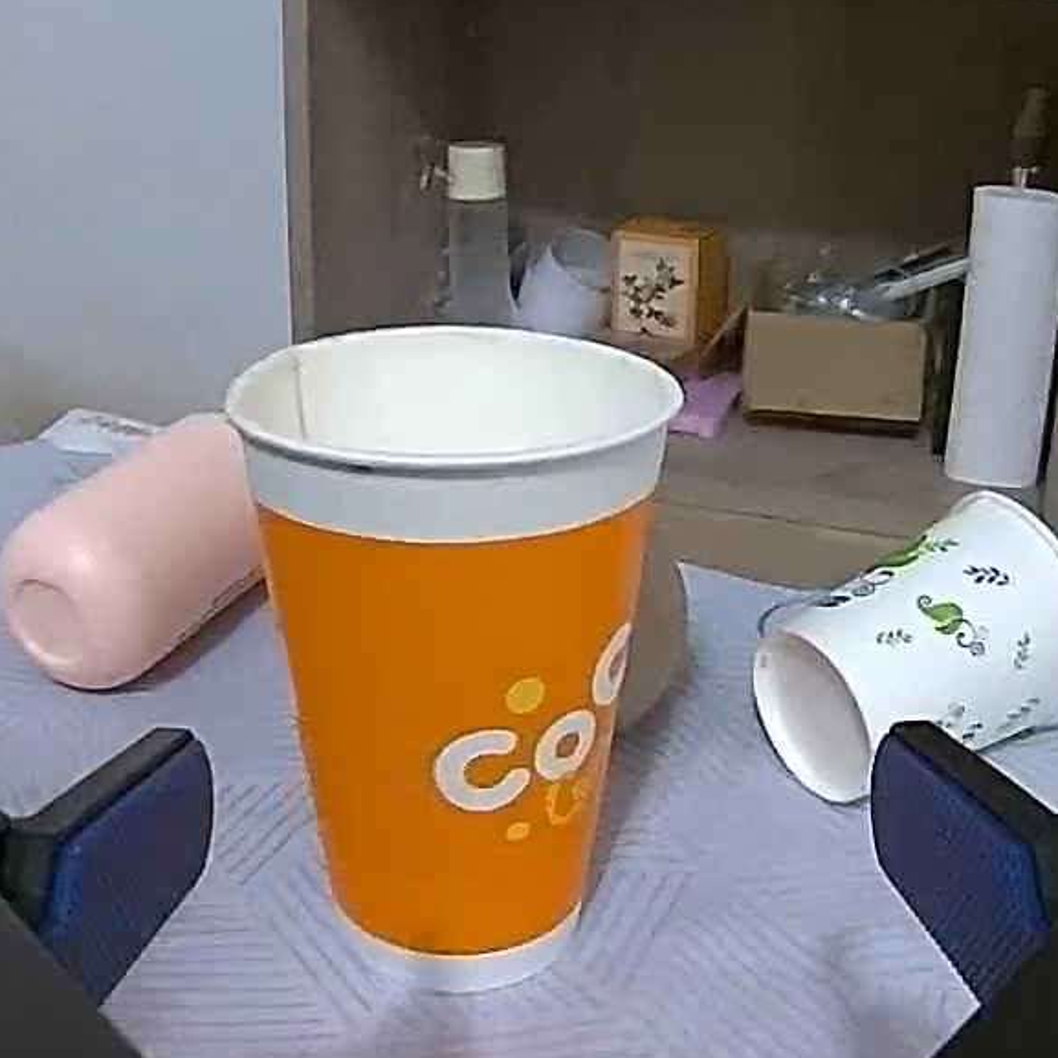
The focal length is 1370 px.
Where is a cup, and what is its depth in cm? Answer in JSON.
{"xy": [455, 490], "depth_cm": 24.3}
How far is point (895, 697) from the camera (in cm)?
34.2
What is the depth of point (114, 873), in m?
0.106
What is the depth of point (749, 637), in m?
0.453
